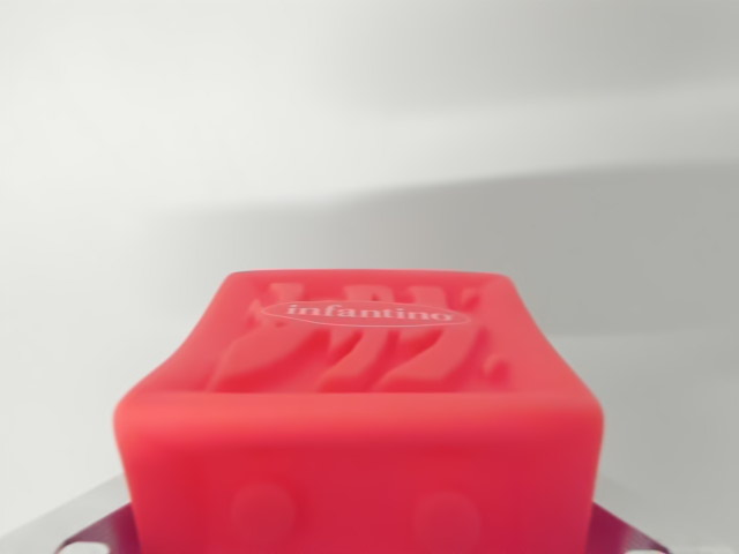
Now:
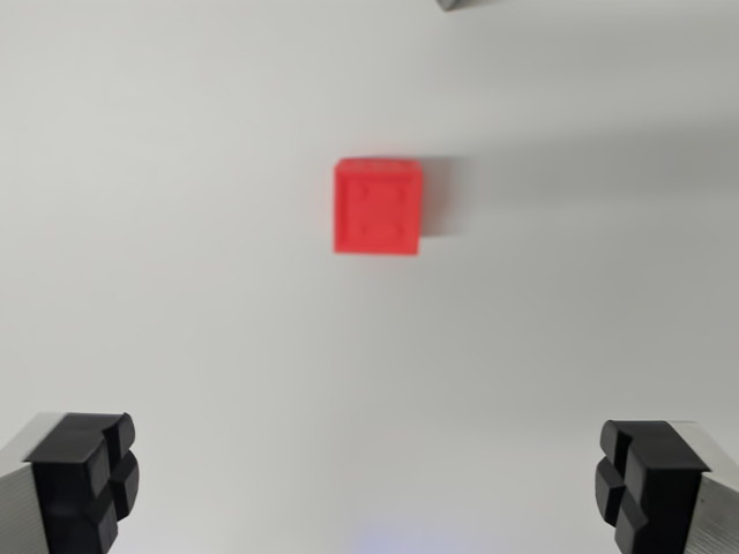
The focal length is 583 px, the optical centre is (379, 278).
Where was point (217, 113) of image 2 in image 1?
[25, 114]
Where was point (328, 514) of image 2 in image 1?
out of view
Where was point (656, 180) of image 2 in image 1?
out of view
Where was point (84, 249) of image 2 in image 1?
out of view
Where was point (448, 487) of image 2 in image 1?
out of view
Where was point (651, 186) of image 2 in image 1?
out of view
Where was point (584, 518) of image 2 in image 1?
out of view
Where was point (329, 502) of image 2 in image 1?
out of view
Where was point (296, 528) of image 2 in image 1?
out of view
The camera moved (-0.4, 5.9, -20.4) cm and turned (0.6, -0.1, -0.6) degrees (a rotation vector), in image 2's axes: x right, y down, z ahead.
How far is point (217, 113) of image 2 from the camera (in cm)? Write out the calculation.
Same point in image 1: (25, 114)
Lens distortion: small
Corrected for the turn = (25, 114) rotated by (-0.6, 0.1, 0.6) degrees = (29, 117)
Parallax in x = 29 - 217 = -188 px
Pixels from centre = 29 - 379 = -350 px
Depth = (focal length * move right - pixels from centre * move ahead) / parallax = (583 * (-0.4) - (-350) * (-20.4)) / (-188) = (-233.2 - 7140) / (-188) = -7373.2 / (-188) = 39.2 cm
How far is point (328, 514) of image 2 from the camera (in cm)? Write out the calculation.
Same point in image 1: out of view, so can't triangulate
Estimated depth ~ 48.1 cm
